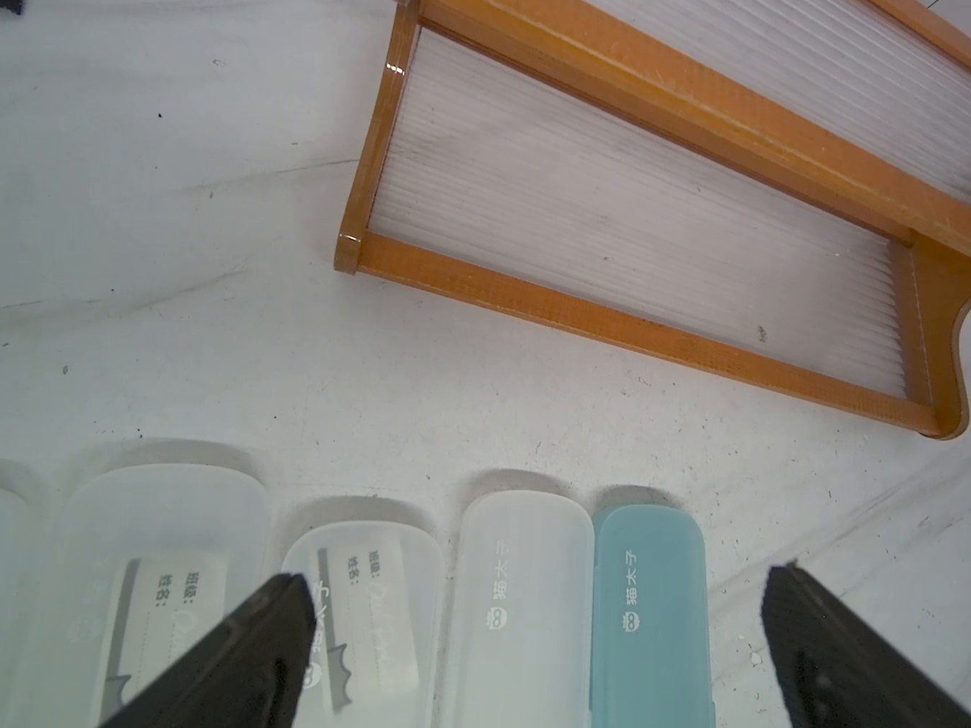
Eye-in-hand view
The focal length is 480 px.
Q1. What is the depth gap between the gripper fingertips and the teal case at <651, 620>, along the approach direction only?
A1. Around 4.2 inches to go.

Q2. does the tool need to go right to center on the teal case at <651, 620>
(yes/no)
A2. yes

